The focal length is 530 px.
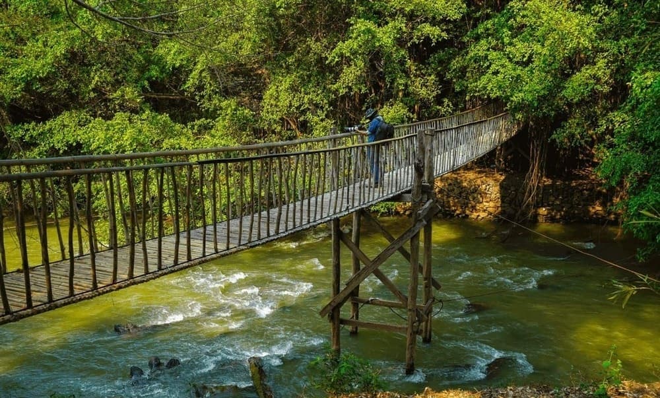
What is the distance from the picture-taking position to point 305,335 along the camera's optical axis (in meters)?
10.3

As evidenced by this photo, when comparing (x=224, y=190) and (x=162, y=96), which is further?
(x=162, y=96)

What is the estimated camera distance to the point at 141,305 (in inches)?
473

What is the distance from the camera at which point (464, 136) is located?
12047 mm

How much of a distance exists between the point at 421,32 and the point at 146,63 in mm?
9486

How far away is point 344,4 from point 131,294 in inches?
451

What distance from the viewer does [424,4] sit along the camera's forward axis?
1619 cm

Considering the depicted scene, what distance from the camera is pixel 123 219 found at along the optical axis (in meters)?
5.58

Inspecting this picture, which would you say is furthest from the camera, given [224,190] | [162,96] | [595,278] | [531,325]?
[162,96]

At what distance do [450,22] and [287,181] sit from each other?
14058 millimetres

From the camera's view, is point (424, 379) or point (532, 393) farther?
point (424, 379)

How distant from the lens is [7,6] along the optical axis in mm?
16219

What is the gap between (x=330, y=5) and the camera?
18.1 m

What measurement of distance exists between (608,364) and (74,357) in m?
8.54

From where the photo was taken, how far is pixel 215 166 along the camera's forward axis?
5734 mm

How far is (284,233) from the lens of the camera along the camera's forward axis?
665 cm

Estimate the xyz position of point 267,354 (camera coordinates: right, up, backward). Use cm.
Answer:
(-111, -277, -946)

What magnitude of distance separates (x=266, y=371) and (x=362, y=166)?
3.79 m

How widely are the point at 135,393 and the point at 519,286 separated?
879 cm

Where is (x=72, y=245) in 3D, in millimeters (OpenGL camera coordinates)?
(-2198, -400, -4531)

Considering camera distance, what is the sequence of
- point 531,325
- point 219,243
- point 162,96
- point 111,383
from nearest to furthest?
point 219,243, point 111,383, point 531,325, point 162,96

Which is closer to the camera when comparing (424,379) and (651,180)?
(424,379)

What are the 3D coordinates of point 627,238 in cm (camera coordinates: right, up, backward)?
(873, -116, -1559)
